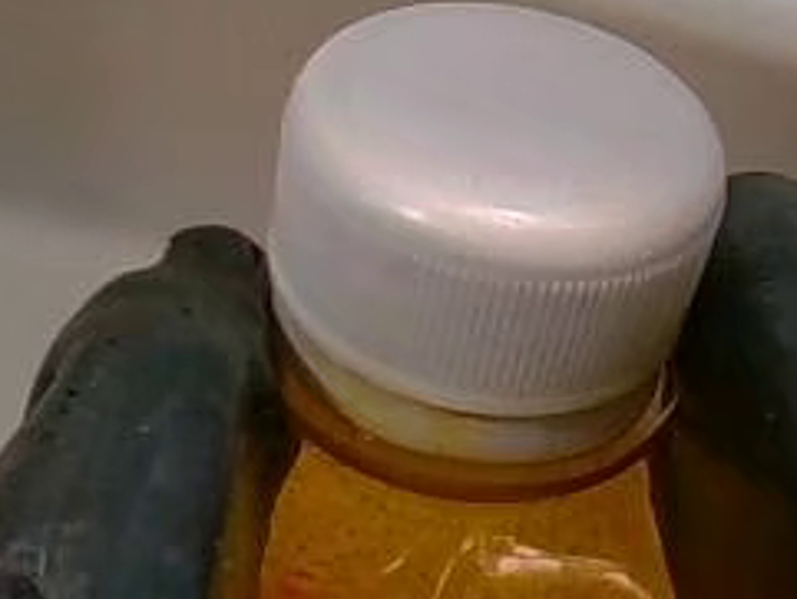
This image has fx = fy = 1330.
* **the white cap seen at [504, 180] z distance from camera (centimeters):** 7.5
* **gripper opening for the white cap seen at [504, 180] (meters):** 0.026
